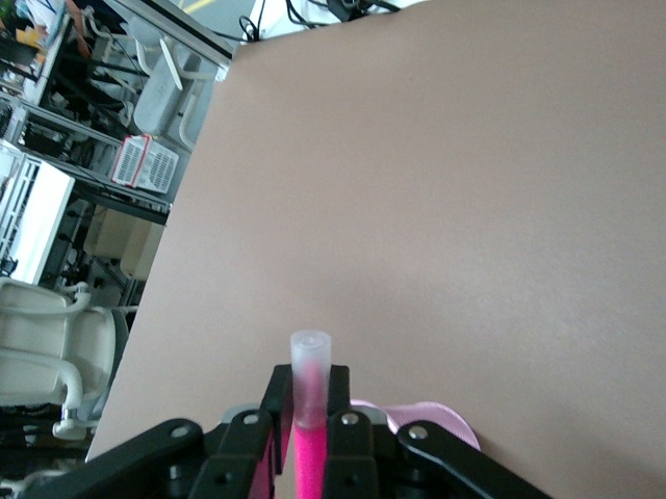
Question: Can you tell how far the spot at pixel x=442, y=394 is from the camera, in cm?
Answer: 32.5 cm.

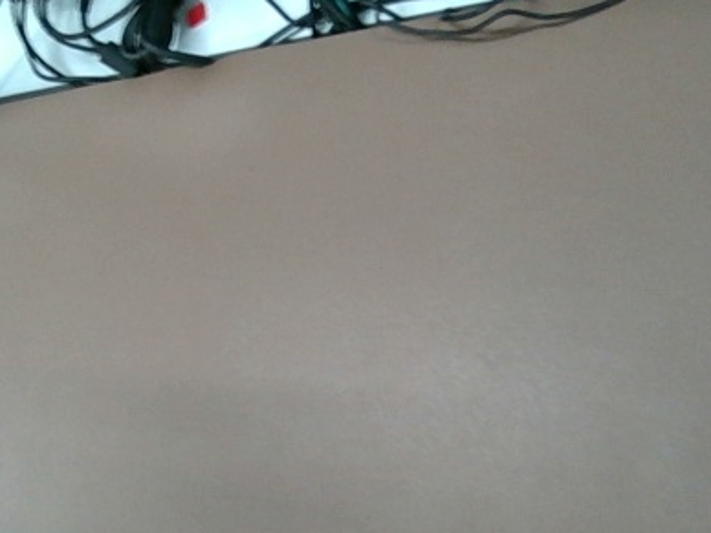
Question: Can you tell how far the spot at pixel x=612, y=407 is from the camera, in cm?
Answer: 36.7 cm.

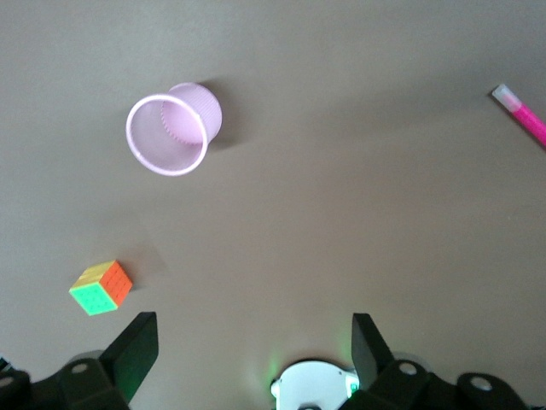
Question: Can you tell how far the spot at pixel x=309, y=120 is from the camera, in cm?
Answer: 43.8 cm.

